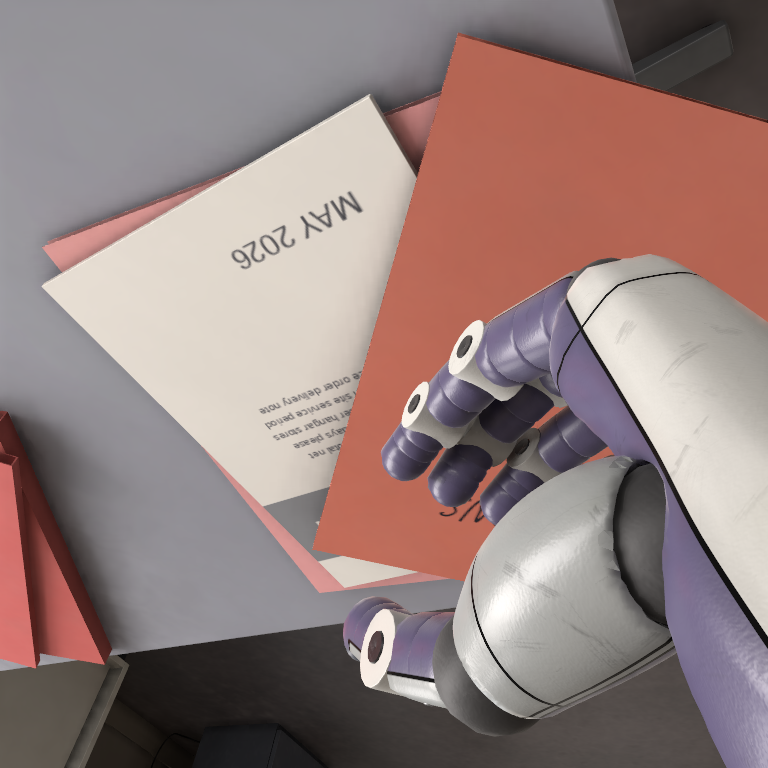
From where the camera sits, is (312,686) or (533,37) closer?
(533,37)

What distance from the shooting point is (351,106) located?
28.9 centimetres

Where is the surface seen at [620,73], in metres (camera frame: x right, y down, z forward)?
(0.091, -0.120, 0.274)

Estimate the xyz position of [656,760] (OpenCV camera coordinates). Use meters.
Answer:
(0.904, 1.249, 2.353)

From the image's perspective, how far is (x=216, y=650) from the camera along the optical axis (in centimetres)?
230.9

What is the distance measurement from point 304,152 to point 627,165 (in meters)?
0.135

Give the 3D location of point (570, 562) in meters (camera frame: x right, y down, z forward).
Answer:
(0.025, 0.024, 0.096)

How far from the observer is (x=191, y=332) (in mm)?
383

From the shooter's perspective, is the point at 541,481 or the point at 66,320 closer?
the point at 541,481

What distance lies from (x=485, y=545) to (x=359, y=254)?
23.8cm

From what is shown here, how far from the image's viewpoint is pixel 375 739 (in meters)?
2.589

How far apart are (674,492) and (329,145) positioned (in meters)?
0.248

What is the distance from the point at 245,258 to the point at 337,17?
0.387 feet

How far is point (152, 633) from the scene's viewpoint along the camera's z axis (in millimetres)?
648

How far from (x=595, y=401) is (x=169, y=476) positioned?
41.9 cm

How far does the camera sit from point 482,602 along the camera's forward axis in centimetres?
11.0

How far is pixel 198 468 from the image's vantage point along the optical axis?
477 mm

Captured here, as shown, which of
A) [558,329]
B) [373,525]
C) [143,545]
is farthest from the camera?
[143,545]

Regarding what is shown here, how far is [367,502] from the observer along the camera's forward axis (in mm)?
431

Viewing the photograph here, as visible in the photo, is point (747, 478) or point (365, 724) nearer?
point (747, 478)

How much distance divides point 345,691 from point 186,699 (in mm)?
660

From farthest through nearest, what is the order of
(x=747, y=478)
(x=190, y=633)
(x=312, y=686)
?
1. (x=312, y=686)
2. (x=190, y=633)
3. (x=747, y=478)

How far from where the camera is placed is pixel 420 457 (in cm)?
19.8
